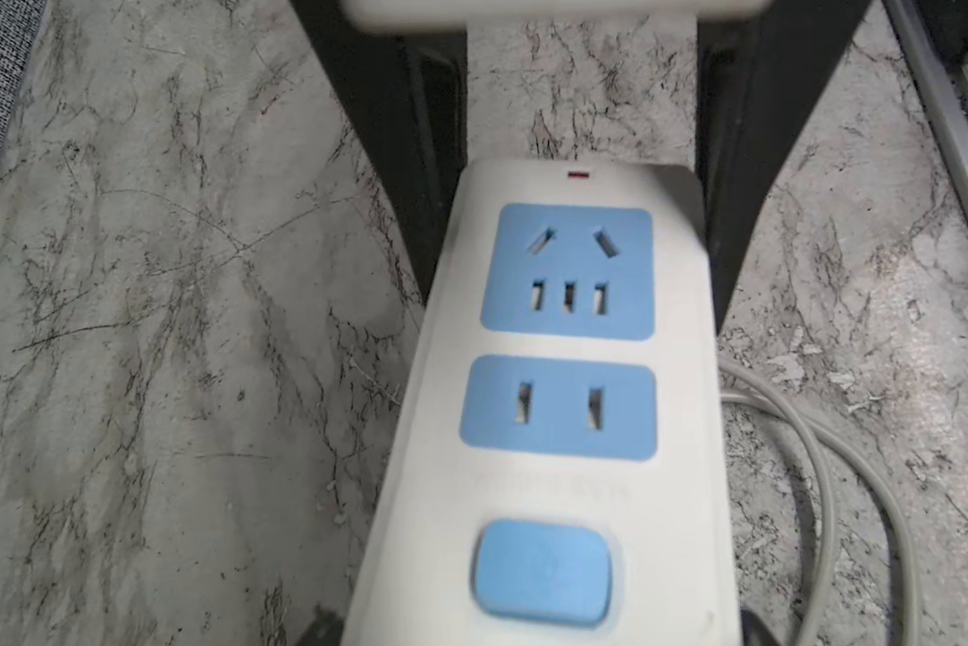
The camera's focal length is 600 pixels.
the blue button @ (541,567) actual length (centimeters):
1.9
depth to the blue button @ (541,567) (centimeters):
8.2
